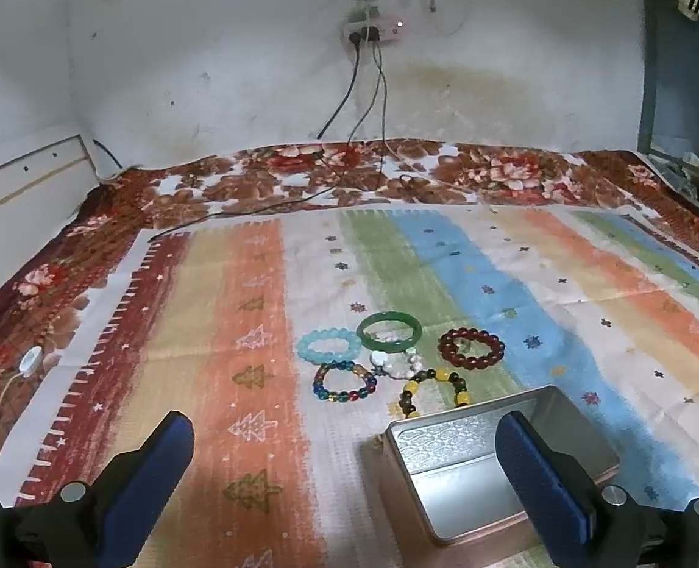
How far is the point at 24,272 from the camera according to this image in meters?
0.557

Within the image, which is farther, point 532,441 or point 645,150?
point 645,150

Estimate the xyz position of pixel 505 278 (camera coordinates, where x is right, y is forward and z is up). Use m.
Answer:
(0.239, 0.540, 0.011)

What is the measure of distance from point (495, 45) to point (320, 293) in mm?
1106

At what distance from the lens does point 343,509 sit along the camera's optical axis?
0.761ft

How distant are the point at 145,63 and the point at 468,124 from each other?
1086 millimetres

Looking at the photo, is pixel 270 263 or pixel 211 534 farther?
pixel 270 263

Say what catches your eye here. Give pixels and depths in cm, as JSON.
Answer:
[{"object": "brownish stain", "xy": [490, 87], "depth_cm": 108.7}, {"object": "striped pastel cloth", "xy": [228, 337], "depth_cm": 42.2}]

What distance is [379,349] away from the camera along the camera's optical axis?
404 mm

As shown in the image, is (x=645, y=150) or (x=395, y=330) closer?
(x=395, y=330)

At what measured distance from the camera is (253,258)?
602mm

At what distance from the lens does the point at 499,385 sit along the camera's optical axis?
0.350 metres

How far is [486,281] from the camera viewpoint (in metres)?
0.533

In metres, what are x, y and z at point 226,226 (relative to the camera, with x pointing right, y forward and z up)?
(-0.253, 0.739, 0.121)

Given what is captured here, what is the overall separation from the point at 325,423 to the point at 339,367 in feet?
0.255

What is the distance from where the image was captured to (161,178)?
3.183 feet

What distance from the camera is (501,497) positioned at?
0.235 metres

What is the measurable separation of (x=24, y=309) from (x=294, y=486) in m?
0.562
